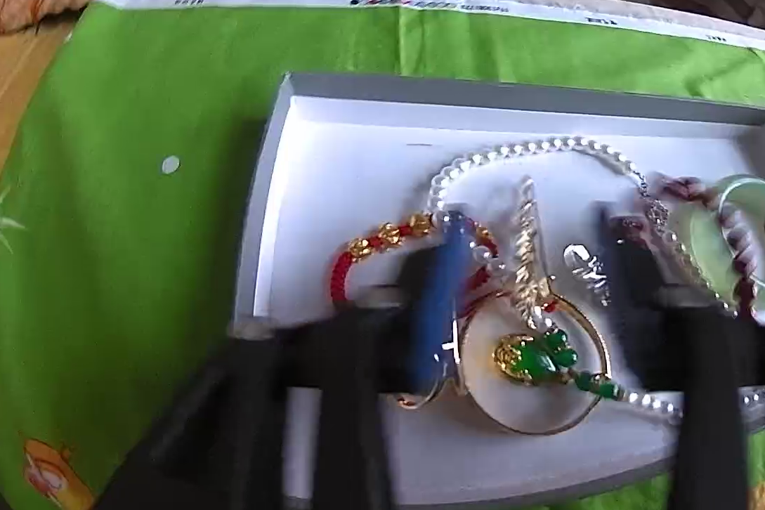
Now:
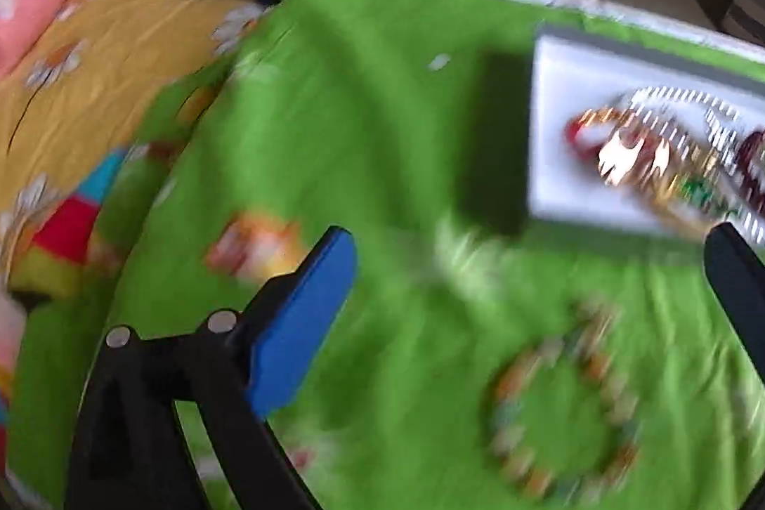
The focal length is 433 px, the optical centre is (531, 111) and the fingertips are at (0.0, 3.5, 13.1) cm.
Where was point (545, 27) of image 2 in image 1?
[294, 84]
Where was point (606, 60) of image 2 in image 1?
[411, 107]
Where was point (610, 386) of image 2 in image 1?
out of view
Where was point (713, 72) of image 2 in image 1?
[594, 97]
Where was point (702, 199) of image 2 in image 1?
[553, 373]
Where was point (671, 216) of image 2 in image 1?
[491, 424]
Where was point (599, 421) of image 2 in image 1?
out of view
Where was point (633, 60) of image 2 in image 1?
[454, 100]
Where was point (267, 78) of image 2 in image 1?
[8, 239]
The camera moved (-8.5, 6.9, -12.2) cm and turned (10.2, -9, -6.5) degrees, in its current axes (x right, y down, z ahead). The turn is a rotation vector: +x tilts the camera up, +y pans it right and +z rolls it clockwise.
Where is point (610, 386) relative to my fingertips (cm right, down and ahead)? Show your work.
In image 1: out of view, so can't triangulate
Depth by eye ≈ 15.4 cm
Right of the camera ≈ 3.3 cm
Down from the camera ≈ 11.6 cm
Offset = (right, down, depth) − fingertips = (3.3, 11.6, 15.4) − (0.0, 3.5, 13.1) = (3.3, 8.1, 2.3) cm
Would closing now pinch that exact spot? no
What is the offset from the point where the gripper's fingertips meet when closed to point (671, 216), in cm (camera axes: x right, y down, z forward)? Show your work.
In image 1: (491, 424)
Lens distortion: too large to triangulate
Depth by eye ≈ 22.6 cm
Right of the camera ≈ 7.7 cm
Down from the camera ≈ 5.8 cm
Offset = (right, down, depth) − fingertips = (7.7, 5.8, 22.6) − (0.0, 3.5, 13.1) = (7.7, 2.3, 9.5) cm
Would closing now pinch that exact spot? no
